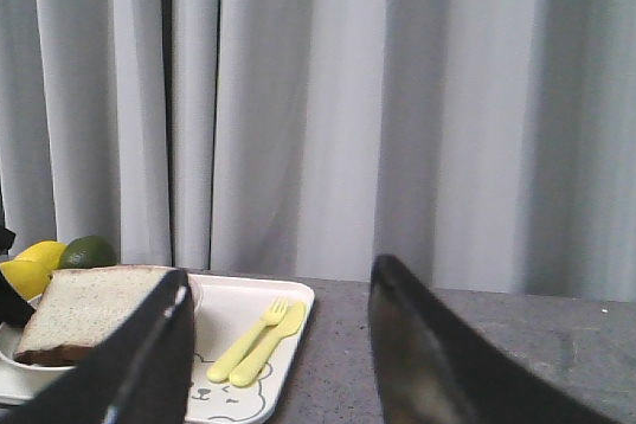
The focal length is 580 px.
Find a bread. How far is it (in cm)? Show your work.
Pixel: (84, 302)
Edge pixels: (22, 362), (118, 265)
Span in pixels = √((118 − 22)² + (362 − 265)²) = 136 px
Physical span ≈ 13.9 cm
Depth = focal length × physical span ÷ span in pixels = 580 × 13.9 ÷ 136 = 59.3 cm
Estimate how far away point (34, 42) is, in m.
0.82
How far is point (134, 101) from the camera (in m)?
0.76
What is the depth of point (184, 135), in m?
0.76
